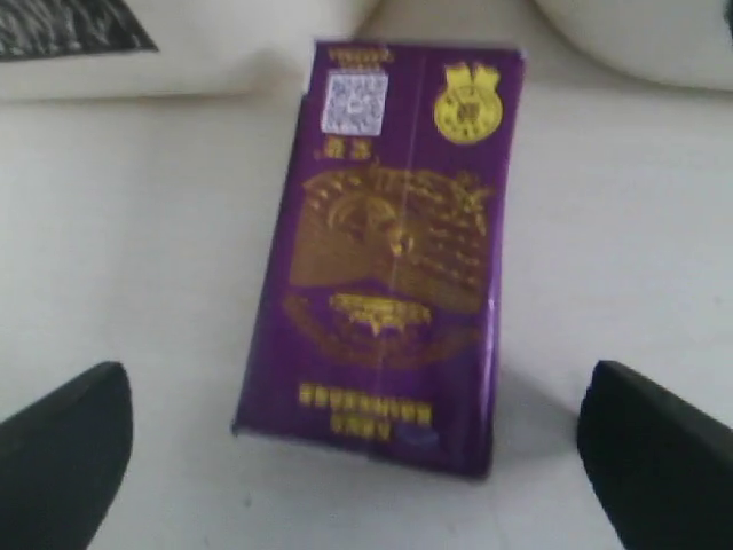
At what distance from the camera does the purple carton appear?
about 111mm
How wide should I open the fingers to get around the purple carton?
about 46mm
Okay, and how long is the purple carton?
about 83mm
